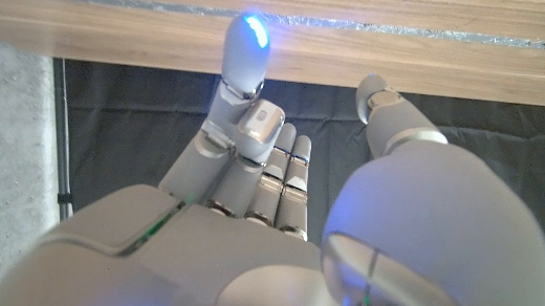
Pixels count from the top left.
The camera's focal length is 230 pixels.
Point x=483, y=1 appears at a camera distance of 10 in.
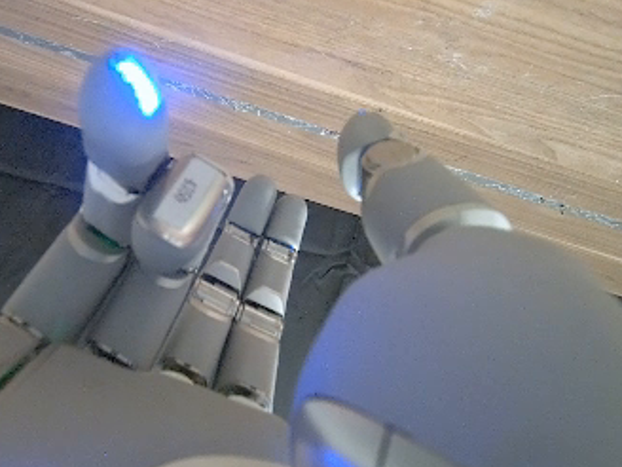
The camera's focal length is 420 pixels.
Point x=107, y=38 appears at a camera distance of 13 in.
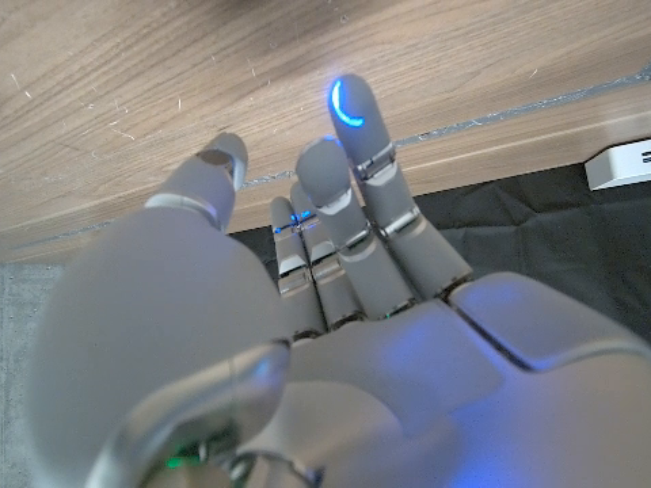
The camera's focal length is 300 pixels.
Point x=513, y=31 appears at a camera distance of 8 in.
